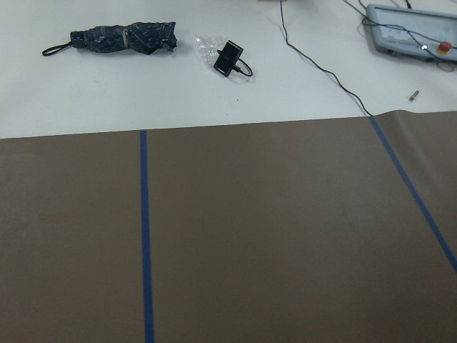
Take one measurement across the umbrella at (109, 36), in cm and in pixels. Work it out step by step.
Physical size: about 5.7 cm
Edges: (109, 27), (109, 52)
Apparent size = 52 - 27 = 25 px
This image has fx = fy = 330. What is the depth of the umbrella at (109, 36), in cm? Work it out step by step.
Distance from the camera = focal length * physical size / apparent size = 330 * 5.7 / 25 = 75.2 cm
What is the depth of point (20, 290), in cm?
37.9
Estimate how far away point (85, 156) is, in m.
0.492
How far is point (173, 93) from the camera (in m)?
0.736
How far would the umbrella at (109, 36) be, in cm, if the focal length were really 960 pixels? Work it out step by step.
Distance from the camera = focal length * physical size / apparent size = 960 * 5.7 / 25 = 218.9 cm
